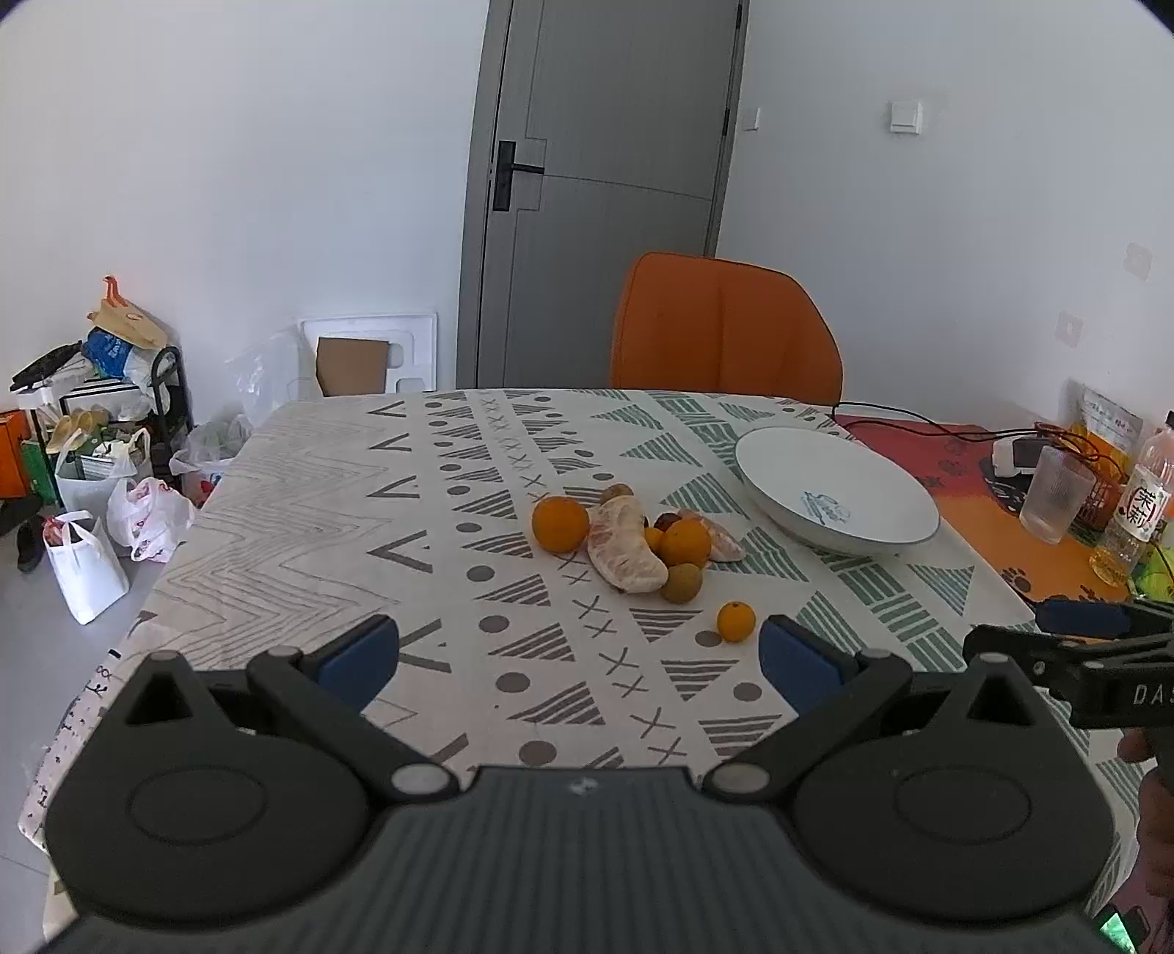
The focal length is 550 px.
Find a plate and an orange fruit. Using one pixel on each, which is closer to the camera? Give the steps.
Plate: at (825, 488), depth ~ 50.4 cm
Orange fruit: at (560, 521), depth ~ 37.5 cm
Depths: 37.5 < 50.4
Closer to the camera: orange fruit
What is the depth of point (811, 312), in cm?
95.0
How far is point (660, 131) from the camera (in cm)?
154.3
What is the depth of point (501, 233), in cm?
160.2
